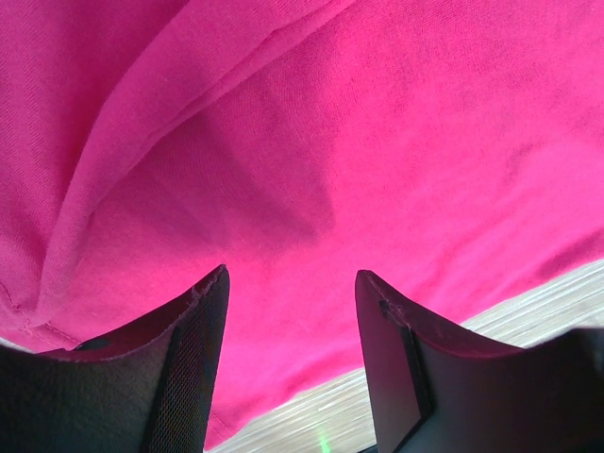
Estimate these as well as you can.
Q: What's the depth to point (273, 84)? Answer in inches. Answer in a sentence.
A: The estimated depth of point (273, 84) from the camera is 4.7 in.
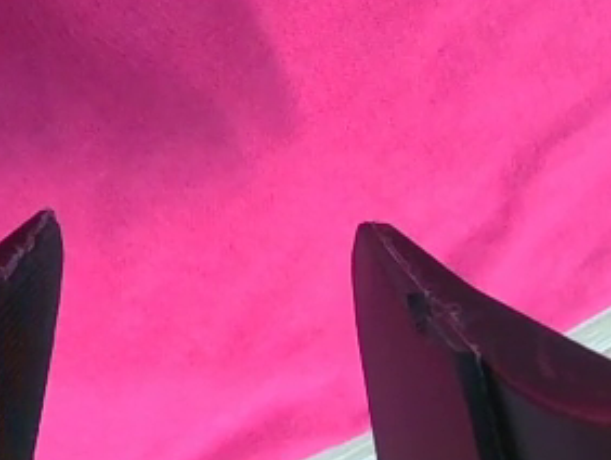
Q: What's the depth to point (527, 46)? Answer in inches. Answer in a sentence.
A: The estimated depth of point (527, 46) from the camera is 7.1 in.
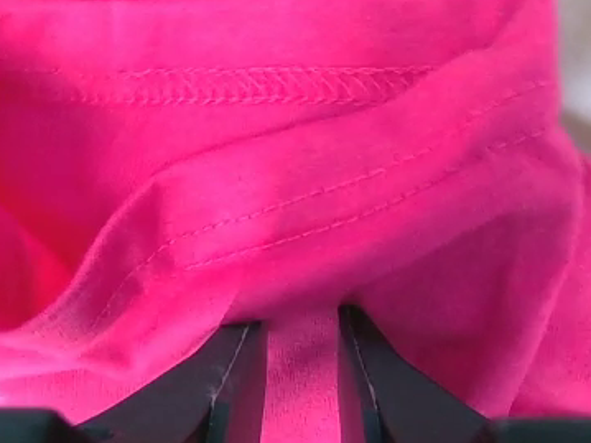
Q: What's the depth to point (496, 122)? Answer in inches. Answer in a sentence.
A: The estimated depth of point (496, 122) from the camera is 4.6 in.
